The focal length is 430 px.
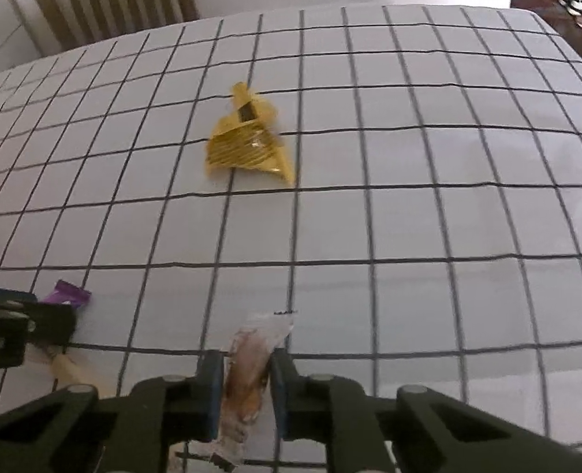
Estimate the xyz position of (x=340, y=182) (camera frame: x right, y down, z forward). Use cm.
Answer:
(2.7, -2.9, 22.8)

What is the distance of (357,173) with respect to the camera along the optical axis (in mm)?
231

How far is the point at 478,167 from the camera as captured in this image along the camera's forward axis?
224mm

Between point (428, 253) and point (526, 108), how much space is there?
0.143 meters

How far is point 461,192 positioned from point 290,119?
0.114 metres

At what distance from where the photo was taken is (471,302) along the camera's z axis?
17.9 cm

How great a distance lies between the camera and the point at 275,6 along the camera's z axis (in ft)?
3.066

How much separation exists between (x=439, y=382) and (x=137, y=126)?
0.249 meters

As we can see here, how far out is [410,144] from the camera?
23.9 centimetres

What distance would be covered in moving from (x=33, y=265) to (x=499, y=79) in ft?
1.092

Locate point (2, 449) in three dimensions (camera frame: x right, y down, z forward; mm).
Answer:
(-48, 35, 53)

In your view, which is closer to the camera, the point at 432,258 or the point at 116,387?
the point at 116,387

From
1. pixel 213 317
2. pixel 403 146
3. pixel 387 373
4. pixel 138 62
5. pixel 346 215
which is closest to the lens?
pixel 387 373

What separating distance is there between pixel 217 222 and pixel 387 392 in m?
0.121

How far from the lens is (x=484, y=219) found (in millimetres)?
204

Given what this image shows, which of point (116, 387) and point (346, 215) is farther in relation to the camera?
point (346, 215)

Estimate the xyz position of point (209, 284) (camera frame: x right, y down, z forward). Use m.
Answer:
(-0.039, 0.023, 0.201)

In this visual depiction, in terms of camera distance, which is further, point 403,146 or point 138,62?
point 138,62

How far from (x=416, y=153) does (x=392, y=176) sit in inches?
0.93

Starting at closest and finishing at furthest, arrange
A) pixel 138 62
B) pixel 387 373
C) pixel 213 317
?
pixel 387 373 → pixel 213 317 → pixel 138 62

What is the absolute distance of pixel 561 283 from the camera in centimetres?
17.7

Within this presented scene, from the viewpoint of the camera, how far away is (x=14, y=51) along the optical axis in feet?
2.781

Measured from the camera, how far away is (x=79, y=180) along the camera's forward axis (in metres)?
0.259
